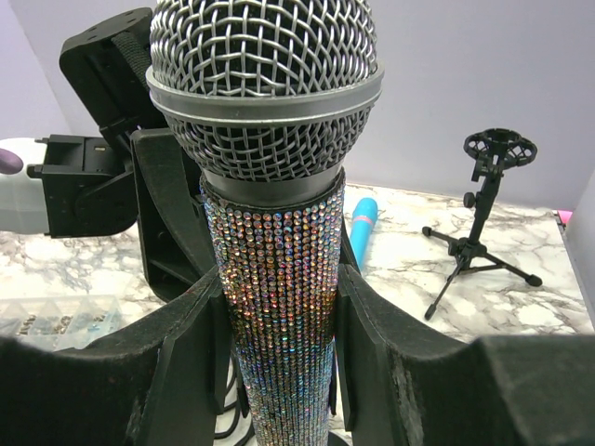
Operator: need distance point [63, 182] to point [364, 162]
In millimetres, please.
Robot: about 616 mm
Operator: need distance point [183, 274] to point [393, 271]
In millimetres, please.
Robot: about 449 mm
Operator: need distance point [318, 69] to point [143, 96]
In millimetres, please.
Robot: about 215 mm
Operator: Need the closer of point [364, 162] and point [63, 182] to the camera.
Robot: point [63, 182]
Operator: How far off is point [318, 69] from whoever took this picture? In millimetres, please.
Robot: about 66 mm
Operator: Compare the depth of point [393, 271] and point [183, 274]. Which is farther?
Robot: point [393, 271]
